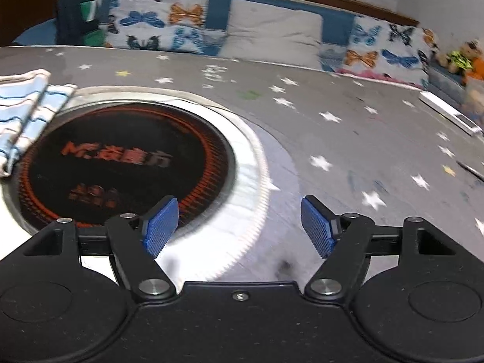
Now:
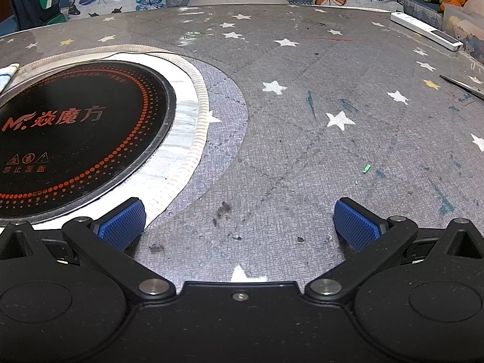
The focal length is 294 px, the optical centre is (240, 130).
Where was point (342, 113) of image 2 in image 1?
[375, 193]
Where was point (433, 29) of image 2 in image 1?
[456, 113]
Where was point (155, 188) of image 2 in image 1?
[225, 241]
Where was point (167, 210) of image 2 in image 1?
[239, 263]
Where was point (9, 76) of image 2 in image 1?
[66, 96]
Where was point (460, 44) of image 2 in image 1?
[479, 129]
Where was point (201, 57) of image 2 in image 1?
[257, 121]
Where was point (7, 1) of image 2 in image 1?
[46, 2]
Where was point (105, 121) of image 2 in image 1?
[172, 169]
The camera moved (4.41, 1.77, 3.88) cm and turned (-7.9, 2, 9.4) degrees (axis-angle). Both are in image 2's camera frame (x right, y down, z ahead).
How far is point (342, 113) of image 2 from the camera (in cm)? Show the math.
Match in image 1: (375, 193)
Lens distortion: too large to triangulate
Depth by eye ≈ 23.1 cm
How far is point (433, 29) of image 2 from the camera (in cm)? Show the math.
Match in image 1: (456, 113)
Lens distortion: too large to triangulate
Depth by eye ≈ 44.0 cm
